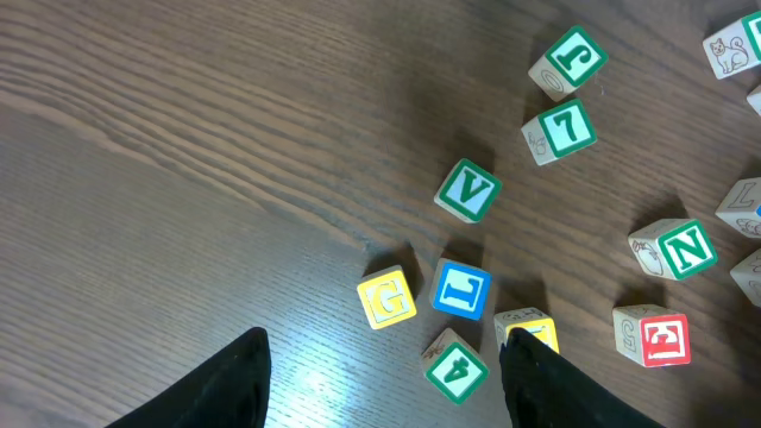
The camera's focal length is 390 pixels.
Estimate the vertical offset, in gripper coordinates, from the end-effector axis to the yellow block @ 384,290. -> 3.0 inches down
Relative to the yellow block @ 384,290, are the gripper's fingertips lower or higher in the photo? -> lower
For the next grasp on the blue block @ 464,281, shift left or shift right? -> right
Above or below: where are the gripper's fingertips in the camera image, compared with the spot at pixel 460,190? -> below
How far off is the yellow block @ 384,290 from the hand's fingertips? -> approx. 5.7 inches
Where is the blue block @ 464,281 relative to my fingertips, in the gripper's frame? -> 2.0 inches right / 2.7 inches down / 4.9 inches forward
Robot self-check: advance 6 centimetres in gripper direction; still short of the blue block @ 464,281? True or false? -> true
